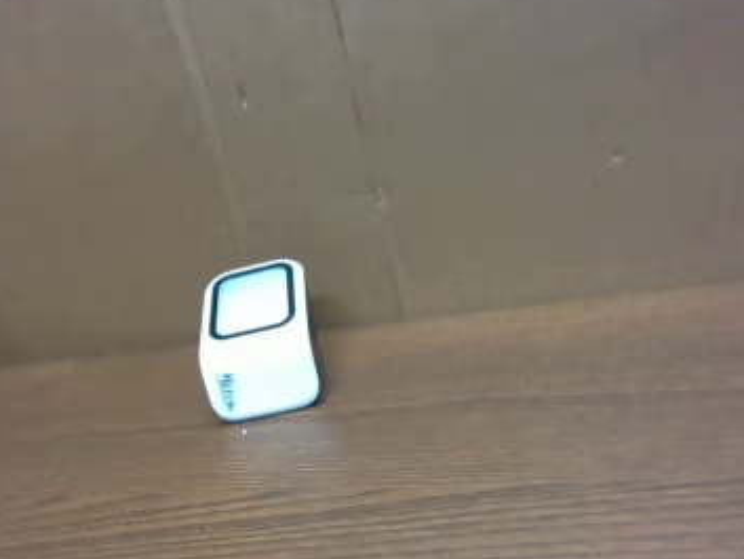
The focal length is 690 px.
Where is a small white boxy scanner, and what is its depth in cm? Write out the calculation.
Pixel: (260, 368)
Edge pixels: (201, 349), (312, 331)
Span in the image = √((312 − 201)² + (349 − 331)²) = 112 px
Physical span ≈ 8.9 cm
Depth = focal length × physical span ÷ span in the image = 690 × 8.9 ÷ 112 = 54.8 cm
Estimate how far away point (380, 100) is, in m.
0.569
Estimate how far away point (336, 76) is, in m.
0.571
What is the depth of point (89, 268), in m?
0.745
